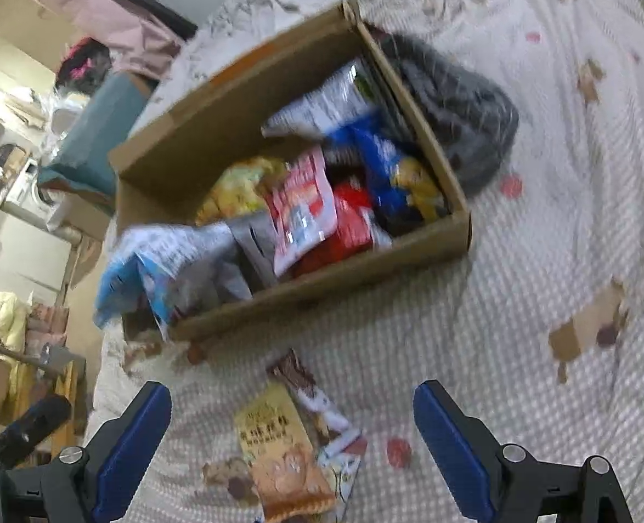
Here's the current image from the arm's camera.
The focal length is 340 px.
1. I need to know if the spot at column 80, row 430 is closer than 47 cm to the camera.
no
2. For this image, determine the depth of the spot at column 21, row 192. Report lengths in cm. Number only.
191.1
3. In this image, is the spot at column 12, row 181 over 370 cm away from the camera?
no
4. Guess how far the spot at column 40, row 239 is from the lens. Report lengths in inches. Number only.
80.1
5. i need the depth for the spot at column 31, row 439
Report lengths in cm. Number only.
11.4
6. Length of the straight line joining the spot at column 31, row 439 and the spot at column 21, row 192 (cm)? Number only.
298.4
